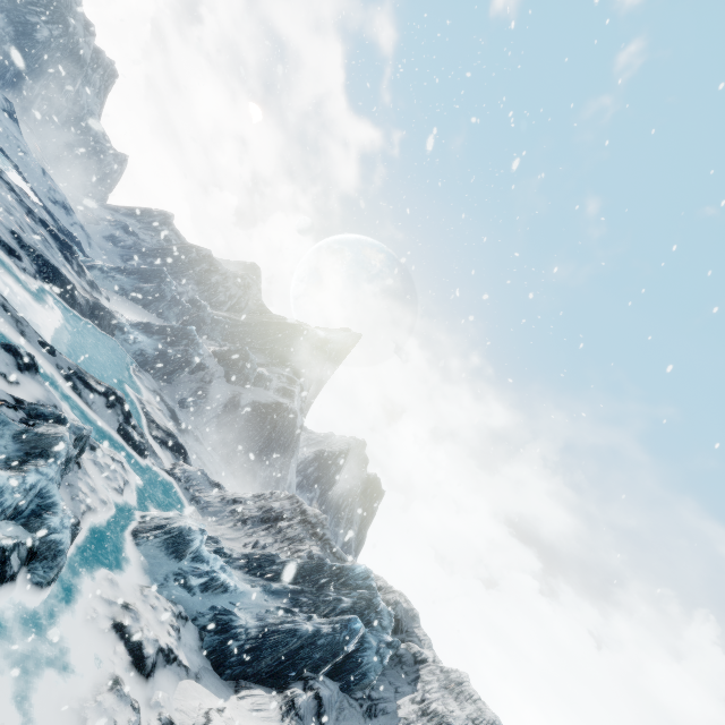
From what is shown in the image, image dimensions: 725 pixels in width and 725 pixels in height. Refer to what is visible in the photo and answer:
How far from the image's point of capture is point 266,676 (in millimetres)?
10992

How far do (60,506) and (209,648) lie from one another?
20.6 ft

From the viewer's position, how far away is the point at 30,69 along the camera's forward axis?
7944 centimetres

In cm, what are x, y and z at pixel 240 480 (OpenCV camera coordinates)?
(-1336, 1299, 3978)

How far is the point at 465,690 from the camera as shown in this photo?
13.1 m

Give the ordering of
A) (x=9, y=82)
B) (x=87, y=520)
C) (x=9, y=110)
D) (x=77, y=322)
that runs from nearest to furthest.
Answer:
(x=87, y=520), (x=77, y=322), (x=9, y=110), (x=9, y=82)

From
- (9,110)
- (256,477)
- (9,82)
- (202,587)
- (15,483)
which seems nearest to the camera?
(15,483)

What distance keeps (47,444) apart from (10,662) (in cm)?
431

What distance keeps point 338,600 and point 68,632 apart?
9.98 meters

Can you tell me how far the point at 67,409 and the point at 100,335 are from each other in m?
18.0

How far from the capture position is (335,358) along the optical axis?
245ft

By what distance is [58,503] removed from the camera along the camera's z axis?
793 cm

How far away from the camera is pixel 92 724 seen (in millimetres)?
6066

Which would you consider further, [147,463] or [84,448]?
[147,463]

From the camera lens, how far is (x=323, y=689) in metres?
11.1

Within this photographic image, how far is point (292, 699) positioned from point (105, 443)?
1163cm

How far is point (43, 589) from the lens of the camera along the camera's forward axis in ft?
22.8

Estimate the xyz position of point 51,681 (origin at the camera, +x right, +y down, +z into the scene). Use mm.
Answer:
(-5298, 5433, 6176)

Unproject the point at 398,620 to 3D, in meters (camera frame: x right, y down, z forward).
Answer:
(1.65, 11.93, 16.78)

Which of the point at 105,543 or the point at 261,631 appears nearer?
the point at 105,543

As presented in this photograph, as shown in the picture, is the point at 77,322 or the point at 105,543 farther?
the point at 77,322

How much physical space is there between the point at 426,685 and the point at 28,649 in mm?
13026

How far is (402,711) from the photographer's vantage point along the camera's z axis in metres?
12.1
